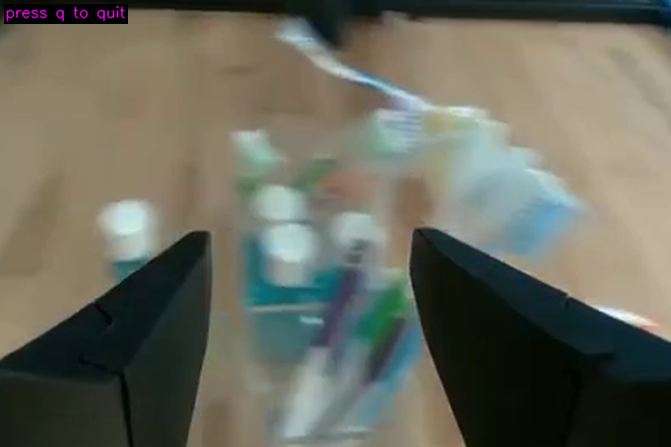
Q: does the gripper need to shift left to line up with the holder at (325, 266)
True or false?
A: false
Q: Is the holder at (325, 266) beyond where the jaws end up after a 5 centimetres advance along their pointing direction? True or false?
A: true
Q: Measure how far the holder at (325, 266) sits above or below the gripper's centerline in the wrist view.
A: A correction of 8 centimetres down.
